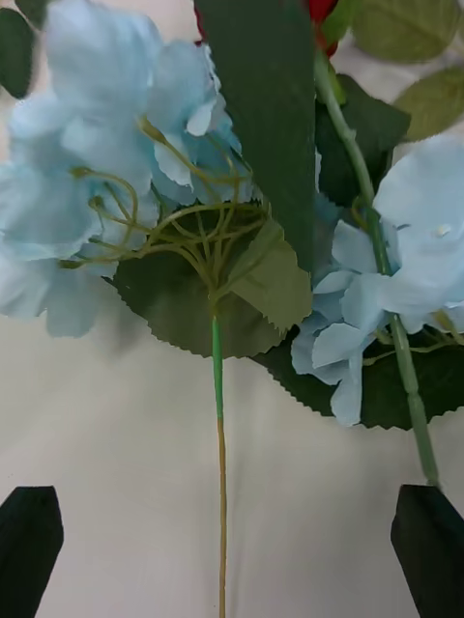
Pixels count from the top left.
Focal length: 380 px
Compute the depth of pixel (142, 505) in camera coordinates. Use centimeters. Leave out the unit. 18.4
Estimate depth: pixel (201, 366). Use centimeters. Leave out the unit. 19.4
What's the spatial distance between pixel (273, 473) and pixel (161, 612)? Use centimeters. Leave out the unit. 8.3
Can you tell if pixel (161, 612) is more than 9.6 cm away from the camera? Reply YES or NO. YES
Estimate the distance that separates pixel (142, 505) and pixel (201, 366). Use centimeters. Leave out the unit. 7.3
